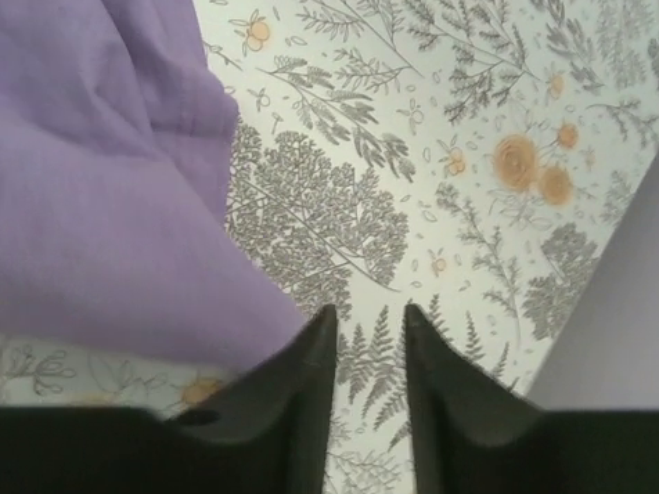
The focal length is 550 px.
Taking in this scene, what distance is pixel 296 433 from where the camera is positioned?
0.08 meters

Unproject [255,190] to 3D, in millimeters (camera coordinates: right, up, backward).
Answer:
(-39, 30, -295)

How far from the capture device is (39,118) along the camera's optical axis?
0.770 feet

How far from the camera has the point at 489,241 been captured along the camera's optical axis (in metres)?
0.36

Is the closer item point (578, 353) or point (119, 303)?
point (119, 303)

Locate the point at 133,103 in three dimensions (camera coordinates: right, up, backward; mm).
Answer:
(-89, 66, -255)

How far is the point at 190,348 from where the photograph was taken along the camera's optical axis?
25.7 cm

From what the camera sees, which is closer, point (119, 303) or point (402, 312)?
point (119, 303)

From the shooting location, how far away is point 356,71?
315 mm

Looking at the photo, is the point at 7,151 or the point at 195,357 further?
the point at 195,357

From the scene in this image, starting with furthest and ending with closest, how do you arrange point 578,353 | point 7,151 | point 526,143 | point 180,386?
point 578,353 → point 526,143 → point 180,386 → point 7,151

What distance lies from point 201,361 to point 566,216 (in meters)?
0.28

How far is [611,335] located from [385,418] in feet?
0.63

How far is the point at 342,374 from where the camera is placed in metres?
0.32

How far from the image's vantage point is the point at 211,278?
0.25m

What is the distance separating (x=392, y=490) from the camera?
339 millimetres

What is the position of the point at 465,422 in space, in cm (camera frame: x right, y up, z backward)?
(1.8, -2.3, -6.9)

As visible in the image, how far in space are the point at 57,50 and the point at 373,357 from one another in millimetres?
226

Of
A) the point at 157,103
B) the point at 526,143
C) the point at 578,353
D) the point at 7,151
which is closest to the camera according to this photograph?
the point at 7,151

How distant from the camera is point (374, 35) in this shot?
0.32 m

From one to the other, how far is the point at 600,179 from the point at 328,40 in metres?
0.24

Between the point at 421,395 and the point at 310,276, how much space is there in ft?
0.69

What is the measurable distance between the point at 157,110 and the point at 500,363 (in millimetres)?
270
